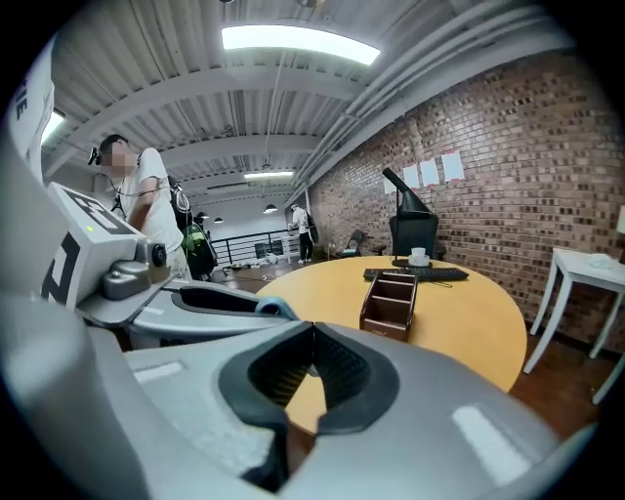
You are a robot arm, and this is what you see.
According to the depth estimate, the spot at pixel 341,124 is 6.6 ft from the camera.
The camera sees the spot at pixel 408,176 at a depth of 5.2 ft.
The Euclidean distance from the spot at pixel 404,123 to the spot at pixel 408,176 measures 2.4 ft.
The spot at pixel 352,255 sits 8.2 ft from the camera.
